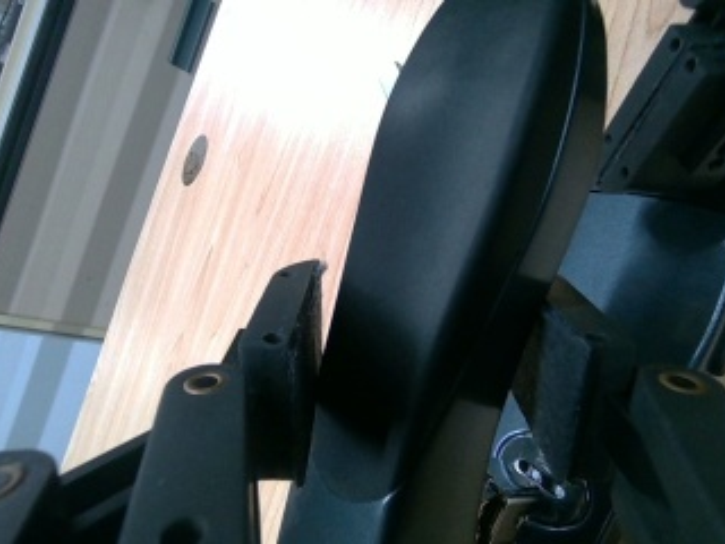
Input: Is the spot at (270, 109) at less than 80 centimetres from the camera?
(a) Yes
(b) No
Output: (a)
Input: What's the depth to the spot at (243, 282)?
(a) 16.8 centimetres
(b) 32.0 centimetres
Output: (b)
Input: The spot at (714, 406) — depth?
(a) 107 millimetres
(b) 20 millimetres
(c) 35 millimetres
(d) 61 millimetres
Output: (d)
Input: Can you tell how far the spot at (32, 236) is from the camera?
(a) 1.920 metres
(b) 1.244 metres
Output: (b)
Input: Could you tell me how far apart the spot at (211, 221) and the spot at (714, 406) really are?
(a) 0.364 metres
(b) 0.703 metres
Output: (a)
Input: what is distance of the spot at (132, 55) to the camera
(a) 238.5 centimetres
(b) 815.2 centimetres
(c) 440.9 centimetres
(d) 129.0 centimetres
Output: (d)
